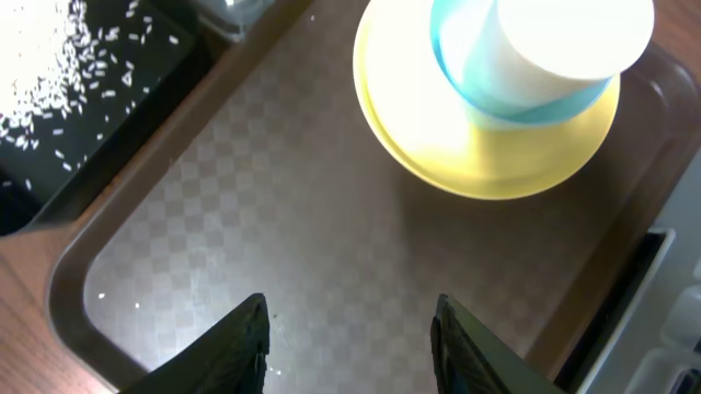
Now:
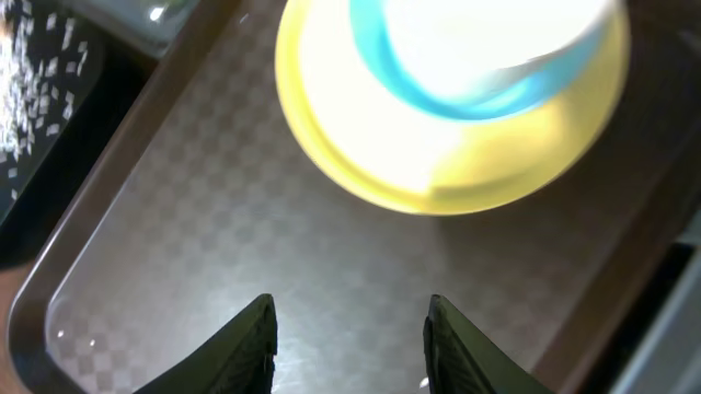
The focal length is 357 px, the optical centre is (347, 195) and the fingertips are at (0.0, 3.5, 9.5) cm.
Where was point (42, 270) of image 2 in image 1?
[86, 236]
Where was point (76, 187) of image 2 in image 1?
[130, 155]
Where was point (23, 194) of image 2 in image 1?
[91, 157]
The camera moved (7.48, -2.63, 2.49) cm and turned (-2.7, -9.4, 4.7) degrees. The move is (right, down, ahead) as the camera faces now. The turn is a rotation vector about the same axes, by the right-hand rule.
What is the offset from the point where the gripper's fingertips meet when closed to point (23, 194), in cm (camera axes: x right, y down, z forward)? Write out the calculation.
Same point in image 1: (91, 157)
Lens distortion: small
With the camera's turn undone = (91, 157) rotated by (2.7, 9.4, -4.7) degrees = (167, 161)
Parallax in x = 167 - 23 = 144 px
Pixels from centre = 167 - 347 = -180 px
Depth = (focal length · move right - pixels from centre · move ahead) / parallax = (357 · 7.48 - (-180) · 2.49) / 144 = (2670.36 - (-448.2)) / 144 = 3118.56 / 144 = 21.7 cm
Right of the camera ≈ -20.0 cm
Down from the camera ≈ -0.1 cm
From the fingertips = (right, down, depth) - fingertips = (-20.0, -0.1, 21.7) - (0.0, 3.5, 9.5) = (-20.0, -3.6, 12.2) cm
Would the fingertips close on that exact spot? no
